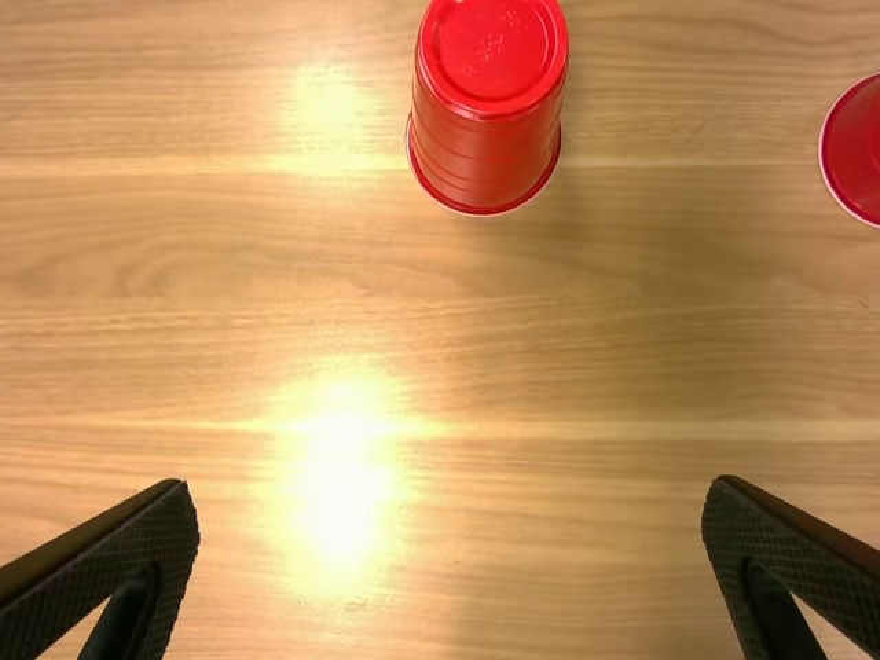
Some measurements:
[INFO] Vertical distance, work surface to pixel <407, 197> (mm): 0
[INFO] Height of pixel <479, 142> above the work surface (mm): 89
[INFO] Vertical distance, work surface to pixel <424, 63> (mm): 111
